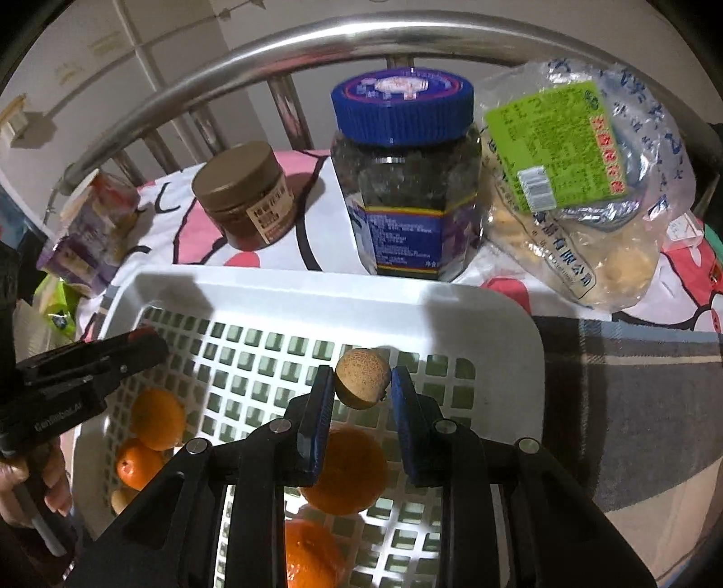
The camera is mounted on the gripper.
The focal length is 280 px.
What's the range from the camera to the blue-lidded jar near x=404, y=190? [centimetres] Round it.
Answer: ~11 centimetres
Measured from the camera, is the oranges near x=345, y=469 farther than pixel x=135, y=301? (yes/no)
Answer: no
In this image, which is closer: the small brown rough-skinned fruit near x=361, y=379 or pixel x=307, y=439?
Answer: pixel x=307, y=439
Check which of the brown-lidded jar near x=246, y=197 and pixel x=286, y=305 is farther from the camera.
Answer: the brown-lidded jar near x=246, y=197
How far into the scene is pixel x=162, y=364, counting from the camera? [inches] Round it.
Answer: ~7 inches
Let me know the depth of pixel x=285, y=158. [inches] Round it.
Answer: ~11 inches
